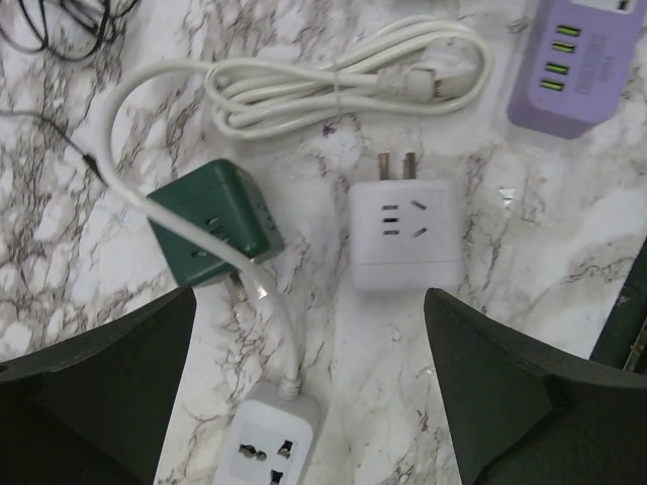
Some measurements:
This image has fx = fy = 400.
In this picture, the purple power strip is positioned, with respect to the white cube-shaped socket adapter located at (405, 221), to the right.
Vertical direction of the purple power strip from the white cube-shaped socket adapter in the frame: up
